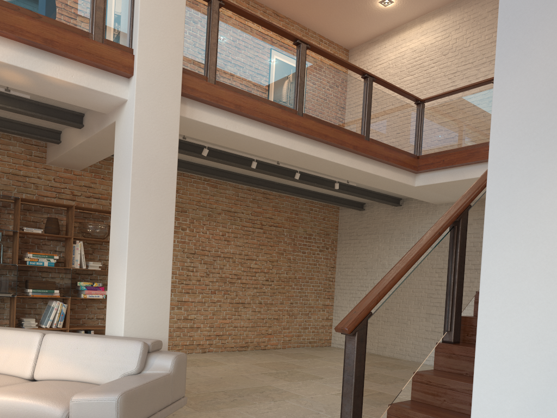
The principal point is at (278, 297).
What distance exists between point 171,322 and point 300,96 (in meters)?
4.15

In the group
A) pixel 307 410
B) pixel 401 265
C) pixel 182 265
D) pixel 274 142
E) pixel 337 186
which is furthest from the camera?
pixel 182 265

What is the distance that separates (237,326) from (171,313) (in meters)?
1.38

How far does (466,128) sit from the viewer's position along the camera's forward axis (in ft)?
21.3

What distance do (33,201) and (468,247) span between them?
17.7ft

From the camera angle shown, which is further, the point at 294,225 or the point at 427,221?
the point at 294,225

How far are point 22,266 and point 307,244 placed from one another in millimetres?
5260

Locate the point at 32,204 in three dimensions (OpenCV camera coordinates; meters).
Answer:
(-3.35, -1.26, 6.46)

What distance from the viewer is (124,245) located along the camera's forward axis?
4273 mm

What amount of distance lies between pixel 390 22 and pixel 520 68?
28.8ft

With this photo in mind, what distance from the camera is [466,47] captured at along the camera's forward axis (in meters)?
8.07

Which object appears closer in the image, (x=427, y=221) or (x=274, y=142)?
(x=274, y=142)

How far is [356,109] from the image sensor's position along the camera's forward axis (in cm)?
620

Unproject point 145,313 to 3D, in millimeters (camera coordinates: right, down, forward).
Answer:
(-1226, 145, 4372)

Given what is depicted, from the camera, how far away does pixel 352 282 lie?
9.92 m

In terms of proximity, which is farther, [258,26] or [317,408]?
[258,26]

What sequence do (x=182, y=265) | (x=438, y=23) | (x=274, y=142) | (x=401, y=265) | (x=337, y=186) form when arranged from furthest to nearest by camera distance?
(x=438, y=23) → (x=182, y=265) → (x=337, y=186) → (x=274, y=142) → (x=401, y=265)

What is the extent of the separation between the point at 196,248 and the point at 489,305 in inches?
269

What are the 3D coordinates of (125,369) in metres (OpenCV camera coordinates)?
(-1.19, 0.56, 3.70)

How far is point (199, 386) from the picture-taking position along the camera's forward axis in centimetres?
568

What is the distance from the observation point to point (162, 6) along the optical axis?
4.31m

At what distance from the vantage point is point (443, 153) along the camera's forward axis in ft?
22.0

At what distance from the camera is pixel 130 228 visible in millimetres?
4235
